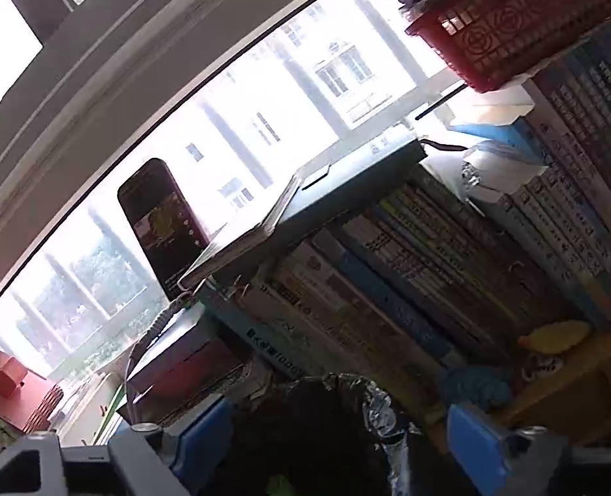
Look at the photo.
[INFO] the spot at <47, 29> camera depth: 460 mm
[INFO] deeper object, the spot at <122, 394> vs the spot at <457, 29>: The spot at <122, 394>
[INFO] the spot at <288, 184> depth estimate: 492 mm
[INFO] range the spot at <232, 10> to the spot at <122, 394>: 495 mm
[INFO] the spot at <232, 10> observed depth: 455 mm
